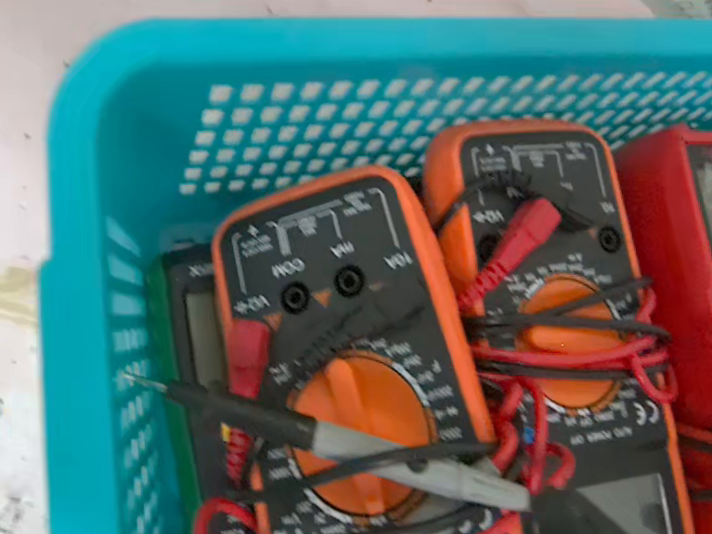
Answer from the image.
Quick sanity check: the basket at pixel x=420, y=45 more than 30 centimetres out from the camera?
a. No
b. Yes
a. No

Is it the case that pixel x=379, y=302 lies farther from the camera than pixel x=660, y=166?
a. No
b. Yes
a. No

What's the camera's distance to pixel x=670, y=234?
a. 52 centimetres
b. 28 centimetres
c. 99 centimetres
b. 28 centimetres

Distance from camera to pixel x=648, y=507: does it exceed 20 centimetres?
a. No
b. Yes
b. Yes

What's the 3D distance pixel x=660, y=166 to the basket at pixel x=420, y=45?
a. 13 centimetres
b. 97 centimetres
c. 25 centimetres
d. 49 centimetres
a. 13 centimetres

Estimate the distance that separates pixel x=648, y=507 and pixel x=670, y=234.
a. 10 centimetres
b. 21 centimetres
a. 10 centimetres

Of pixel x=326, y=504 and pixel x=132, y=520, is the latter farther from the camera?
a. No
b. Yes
a. No

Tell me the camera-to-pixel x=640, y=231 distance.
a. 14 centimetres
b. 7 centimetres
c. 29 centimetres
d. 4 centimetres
c. 29 centimetres

